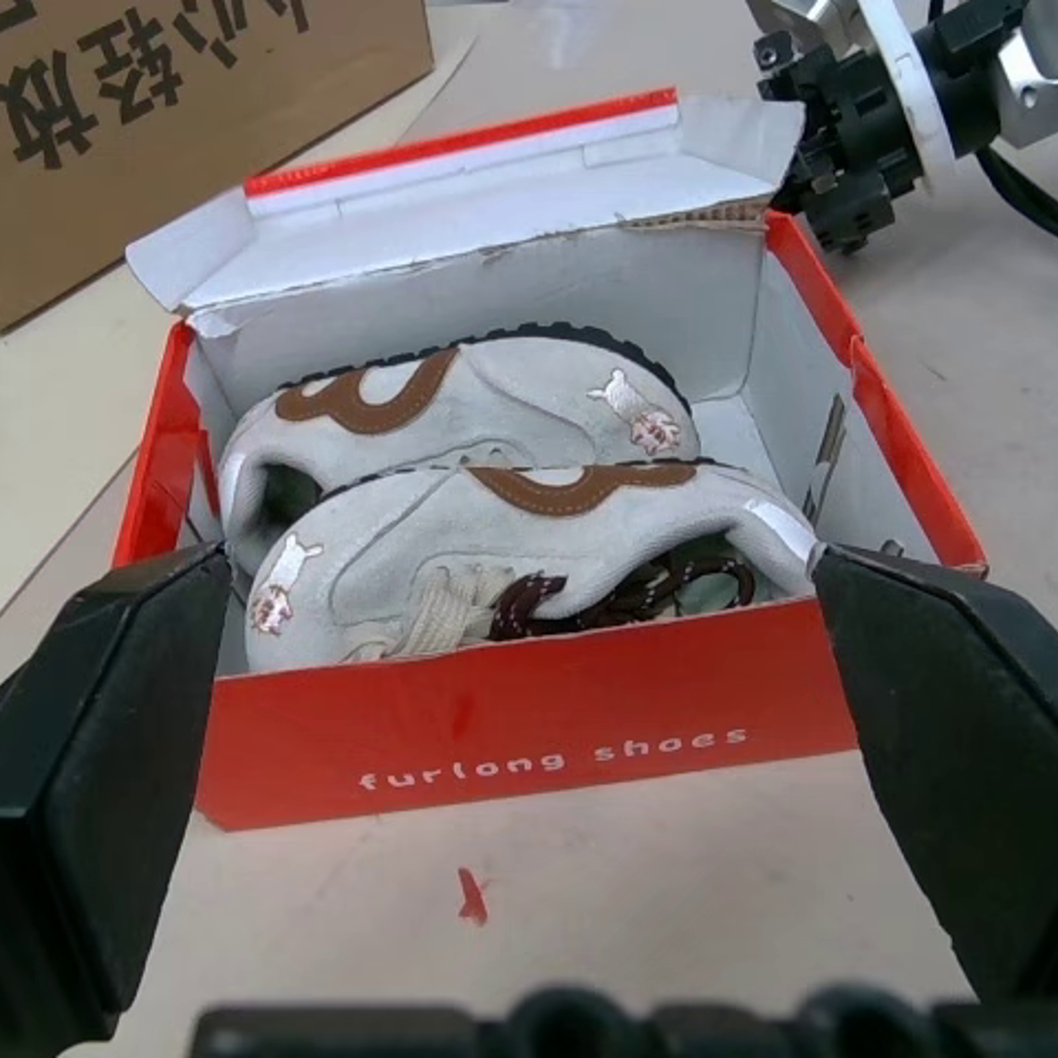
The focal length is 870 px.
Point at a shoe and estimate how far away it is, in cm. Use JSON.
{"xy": [413, 563], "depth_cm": 23.5}
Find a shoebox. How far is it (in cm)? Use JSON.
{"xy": [618, 219], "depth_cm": 27.4}
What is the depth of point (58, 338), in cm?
44.1
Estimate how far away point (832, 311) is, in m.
0.237
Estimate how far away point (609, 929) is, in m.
0.215
